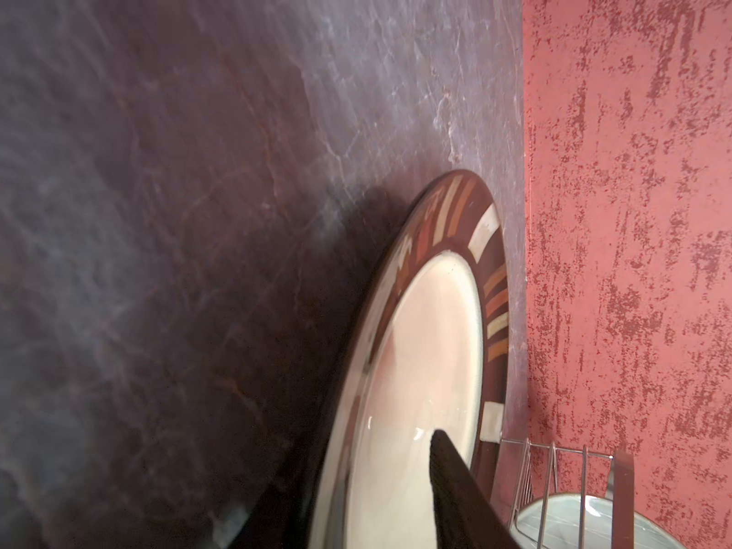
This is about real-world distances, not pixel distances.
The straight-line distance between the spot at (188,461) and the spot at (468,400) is 0.174 metres.
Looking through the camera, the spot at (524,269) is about 0.383 metres away.
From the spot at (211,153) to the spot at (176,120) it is 0.009 metres.
